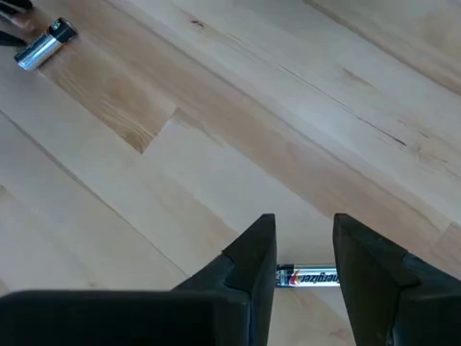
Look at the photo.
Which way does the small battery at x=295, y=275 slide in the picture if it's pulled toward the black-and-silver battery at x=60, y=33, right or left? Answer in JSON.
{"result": "left"}

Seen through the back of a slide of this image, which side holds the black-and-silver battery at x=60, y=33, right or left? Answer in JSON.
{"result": "right"}

